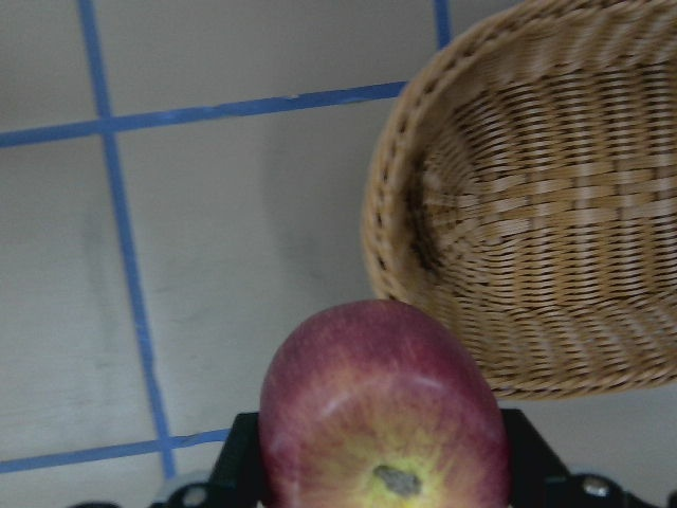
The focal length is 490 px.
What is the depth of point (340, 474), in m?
0.132
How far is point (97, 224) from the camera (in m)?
0.342
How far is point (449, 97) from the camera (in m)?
0.314
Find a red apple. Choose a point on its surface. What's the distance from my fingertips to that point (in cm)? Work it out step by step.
Where the fingertips would meet: pixel (376, 431), depth ≈ 16.0 cm
Red apple: pixel (379, 415), depth ≈ 13.2 cm
Ahead = object depth - fingertip depth = 13.2 - 16.0 = -2.8 cm
Right of the fingertips ≈ -0.1 cm
Down from the fingertips ≈ -1.4 cm
Distance = sqrt(ahead^2 + right^2 + down^2) = sqrt((-2.8)^2 + (-0.1)^2 + (-1.4)^2) = 3.1 cm
